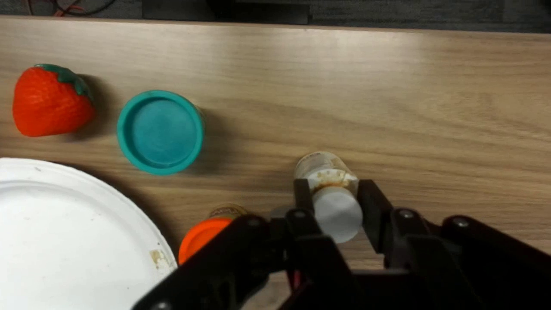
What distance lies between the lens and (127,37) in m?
0.230

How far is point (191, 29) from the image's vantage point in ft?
0.756

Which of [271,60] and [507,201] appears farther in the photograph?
[507,201]

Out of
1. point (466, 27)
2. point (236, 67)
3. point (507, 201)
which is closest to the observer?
point (236, 67)

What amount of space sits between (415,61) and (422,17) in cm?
122.1

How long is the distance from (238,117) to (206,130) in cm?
2.7

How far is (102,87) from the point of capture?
0.235m

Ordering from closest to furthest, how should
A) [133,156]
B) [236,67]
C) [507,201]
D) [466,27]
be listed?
1. [133,156]
2. [236,67]
3. [507,201]
4. [466,27]

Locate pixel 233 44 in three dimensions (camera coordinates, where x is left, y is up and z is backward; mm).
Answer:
(32, 83, -233)

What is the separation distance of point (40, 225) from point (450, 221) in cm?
28.5

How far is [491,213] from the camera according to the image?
0.262m

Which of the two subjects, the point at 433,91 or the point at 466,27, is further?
the point at 466,27

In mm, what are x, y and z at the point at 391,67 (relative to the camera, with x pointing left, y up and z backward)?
(-87, 68, -240)

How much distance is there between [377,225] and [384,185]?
0.409 ft

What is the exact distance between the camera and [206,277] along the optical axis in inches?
3.58

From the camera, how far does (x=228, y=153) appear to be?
0.247 metres

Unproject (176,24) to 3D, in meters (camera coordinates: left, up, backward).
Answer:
(0.073, 0.097, -0.230)

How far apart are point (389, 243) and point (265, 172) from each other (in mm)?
136

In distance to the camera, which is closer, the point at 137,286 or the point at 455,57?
the point at 455,57

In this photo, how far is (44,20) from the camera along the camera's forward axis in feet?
0.740

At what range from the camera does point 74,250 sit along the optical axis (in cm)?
25.4

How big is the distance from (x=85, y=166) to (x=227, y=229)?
185mm

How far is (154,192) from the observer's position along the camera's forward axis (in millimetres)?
250
